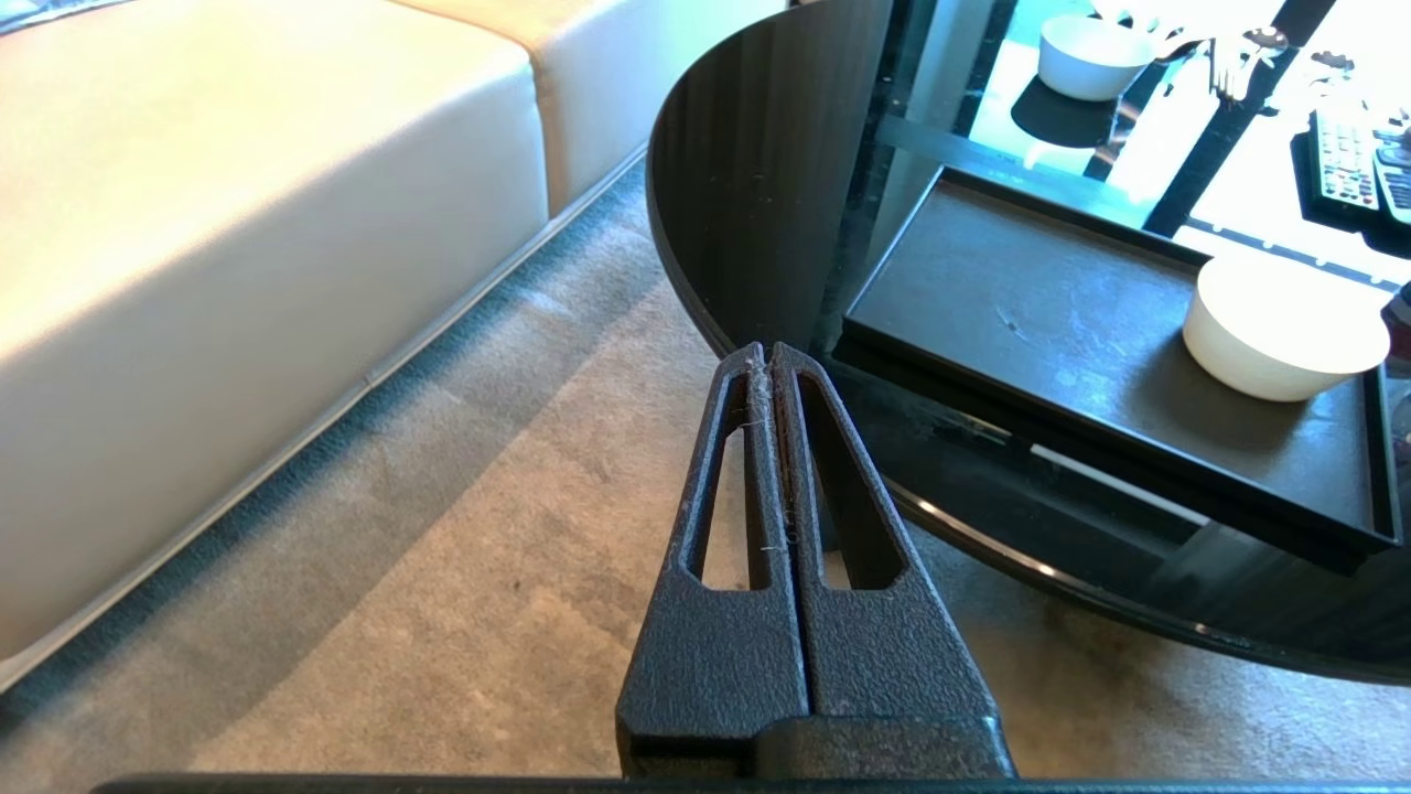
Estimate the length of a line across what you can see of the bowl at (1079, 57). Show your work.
Physical size: about 10.8 cm
Edge pixels: (1039, 50), (1142, 69)
Size in the image = sqrt((1142 - 1039)^2 + (69 - 50)^2) = 105 px
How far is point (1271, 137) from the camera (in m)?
0.763
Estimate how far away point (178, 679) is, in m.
0.781
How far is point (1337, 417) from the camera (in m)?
0.485
